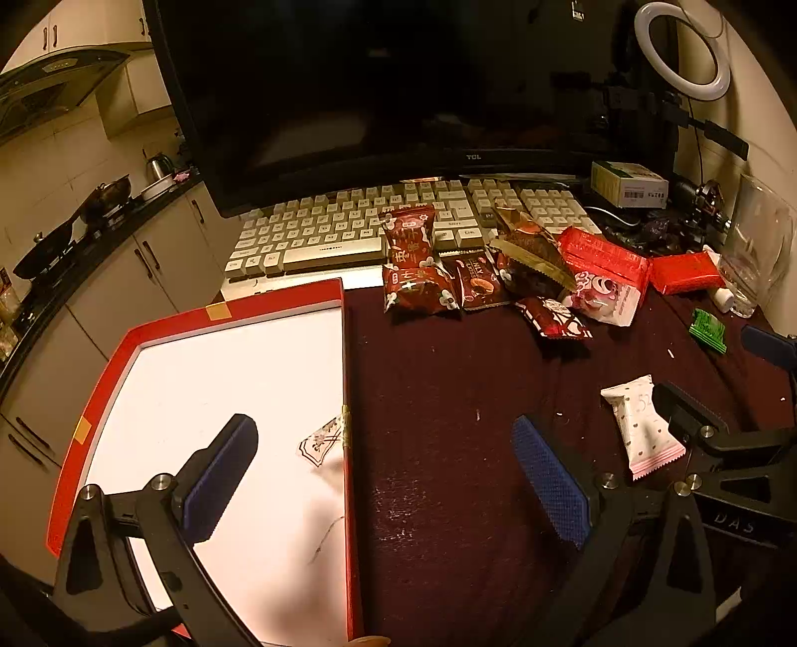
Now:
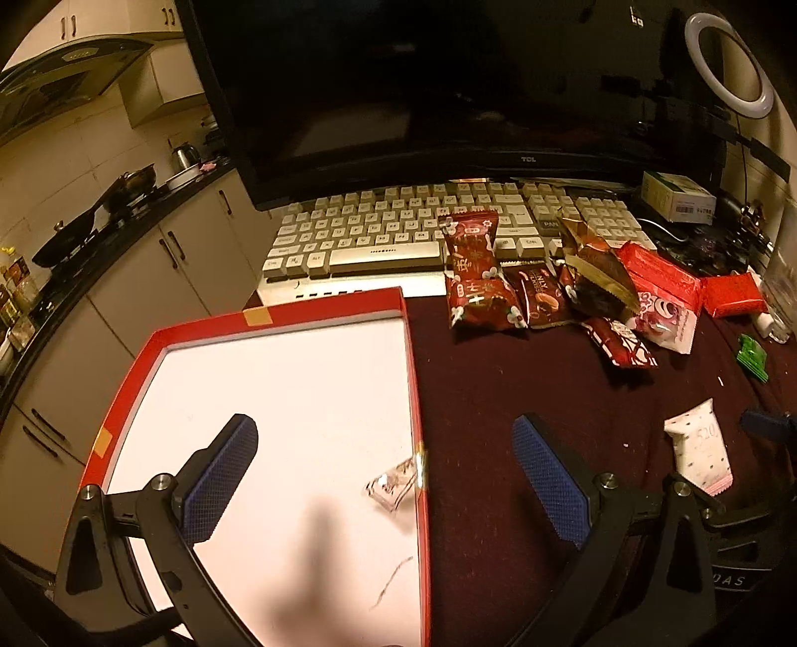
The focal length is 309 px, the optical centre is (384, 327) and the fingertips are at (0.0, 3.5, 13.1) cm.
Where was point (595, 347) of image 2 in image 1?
[528, 324]
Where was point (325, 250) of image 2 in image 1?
[280, 250]
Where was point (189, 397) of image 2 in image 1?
[159, 387]
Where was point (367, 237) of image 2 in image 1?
[318, 236]
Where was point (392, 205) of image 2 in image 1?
[342, 207]
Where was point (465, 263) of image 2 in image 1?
[403, 254]
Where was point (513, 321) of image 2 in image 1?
[445, 304]
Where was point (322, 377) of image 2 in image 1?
[271, 361]
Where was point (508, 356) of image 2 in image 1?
[441, 336]
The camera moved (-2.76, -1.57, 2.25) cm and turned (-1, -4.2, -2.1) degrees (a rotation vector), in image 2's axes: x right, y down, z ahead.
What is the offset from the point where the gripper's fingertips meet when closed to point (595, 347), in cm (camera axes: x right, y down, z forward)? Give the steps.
In image 1: (528, 324)
Lens distortion: too large to triangulate
Estimated depth ≈ 18.7 cm
Right of the camera ≈ 15.5 cm
Down from the camera ≈ 1.5 cm
From the fingertips = (right, down, depth) - fingertips = (15.5, 1.5, 18.7) - (0.0, 3.5, 13.1) = (15.5, -2.0, 5.6) cm
Between the fingers? no
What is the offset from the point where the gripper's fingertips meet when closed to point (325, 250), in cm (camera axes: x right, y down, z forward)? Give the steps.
In image 1: (280, 250)
Lens distortion: too large to triangulate
Estimated depth ≈ 29.5 cm
Right of the camera ≈ -5.8 cm
Down from the camera ≈ -7.6 cm
From the fingertips = (right, down, depth) - fingertips = (-5.8, -7.6, 29.5) - (0.0, 3.5, 13.1) = (-5.8, -11.1, 16.4) cm
Between the fingers? no
